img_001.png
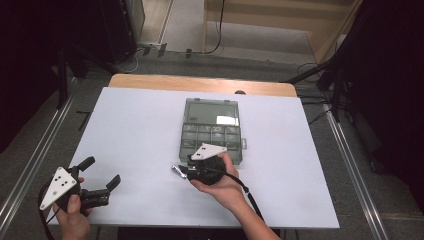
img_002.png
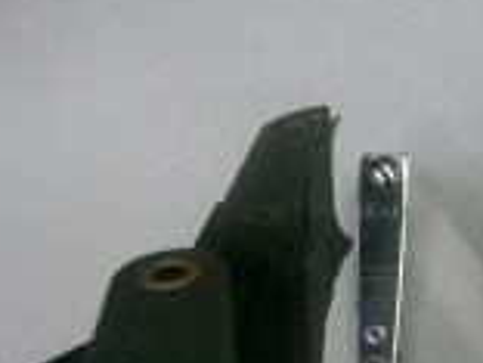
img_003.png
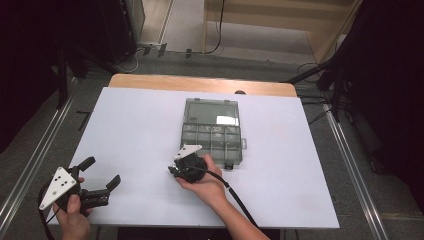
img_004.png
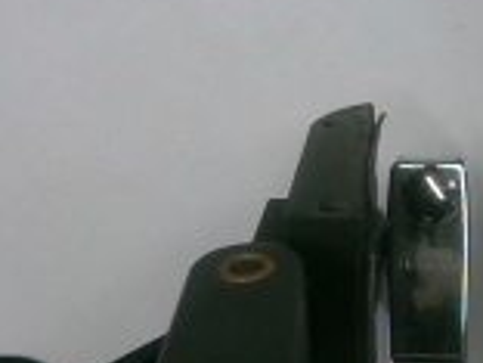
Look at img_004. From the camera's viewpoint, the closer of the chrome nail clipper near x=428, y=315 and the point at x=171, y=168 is the chrome nail clipper near x=428, y=315.
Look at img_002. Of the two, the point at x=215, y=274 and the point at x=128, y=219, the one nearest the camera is the point at x=215, y=274.
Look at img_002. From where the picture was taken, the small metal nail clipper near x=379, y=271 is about 15.3 cm away.
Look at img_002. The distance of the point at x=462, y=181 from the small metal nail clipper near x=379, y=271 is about 3.5 cm.
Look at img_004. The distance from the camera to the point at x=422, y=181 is 8.5 cm.
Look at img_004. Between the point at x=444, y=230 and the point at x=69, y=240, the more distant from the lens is the point at x=69, y=240.
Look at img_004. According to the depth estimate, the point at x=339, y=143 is 8.6 cm from the camera.
